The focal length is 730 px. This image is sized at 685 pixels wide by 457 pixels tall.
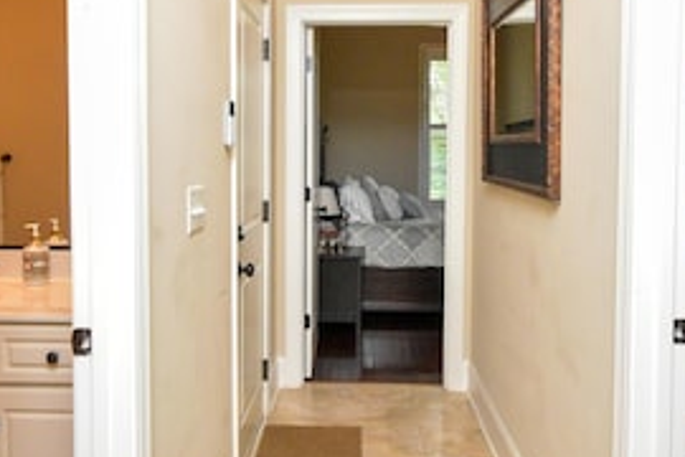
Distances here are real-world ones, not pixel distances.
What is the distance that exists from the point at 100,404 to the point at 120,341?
131 millimetres

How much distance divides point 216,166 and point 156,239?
746 millimetres

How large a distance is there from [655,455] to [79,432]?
1.21 metres

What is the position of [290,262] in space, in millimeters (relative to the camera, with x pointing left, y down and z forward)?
(301, 182, 4105)

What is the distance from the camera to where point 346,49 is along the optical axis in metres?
7.49

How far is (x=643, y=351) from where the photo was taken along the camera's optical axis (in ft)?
5.32

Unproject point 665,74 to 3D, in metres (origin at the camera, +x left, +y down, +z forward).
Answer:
(-0.69, -0.33, 1.57)

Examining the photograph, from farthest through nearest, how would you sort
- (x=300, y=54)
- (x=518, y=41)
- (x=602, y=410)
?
(x=300, y=54) → (x=518, y=41) → (x=602, y=410)

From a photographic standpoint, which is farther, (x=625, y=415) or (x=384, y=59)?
(x=384, y=59)

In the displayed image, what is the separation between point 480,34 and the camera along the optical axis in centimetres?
365

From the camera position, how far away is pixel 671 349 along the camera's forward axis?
5.26 feet

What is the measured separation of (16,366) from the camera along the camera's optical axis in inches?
78.2

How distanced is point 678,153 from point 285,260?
274 centimetres

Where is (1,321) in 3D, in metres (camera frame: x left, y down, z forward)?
(0.93, 0.25, 1.97)

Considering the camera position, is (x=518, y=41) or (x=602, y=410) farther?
(x=518, y=41)

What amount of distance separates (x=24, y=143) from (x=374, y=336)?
3.34 m

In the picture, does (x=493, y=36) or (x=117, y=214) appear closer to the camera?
(x=117, y=214)

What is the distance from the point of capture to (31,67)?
2381mm

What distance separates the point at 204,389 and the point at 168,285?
22.0 inches

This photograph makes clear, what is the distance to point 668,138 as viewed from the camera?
62.3 inches

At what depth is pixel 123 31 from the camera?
4.61 ft

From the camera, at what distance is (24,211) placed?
8.04 ft

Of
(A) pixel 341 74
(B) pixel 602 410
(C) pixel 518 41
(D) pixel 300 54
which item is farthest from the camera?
(A) pixel 341 74
